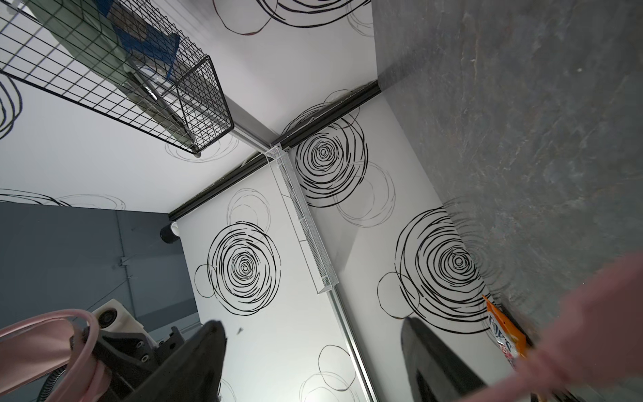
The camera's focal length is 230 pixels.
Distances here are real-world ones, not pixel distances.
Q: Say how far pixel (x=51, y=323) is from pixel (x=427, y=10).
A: Straight line: 48.5 cm.
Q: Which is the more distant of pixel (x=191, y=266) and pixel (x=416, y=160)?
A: It's pixel (x=191, y=266).
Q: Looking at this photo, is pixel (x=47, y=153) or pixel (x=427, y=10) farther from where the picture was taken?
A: pixel (x=47, y=153)
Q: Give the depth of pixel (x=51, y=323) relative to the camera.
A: About 19.1 cm from the camera.
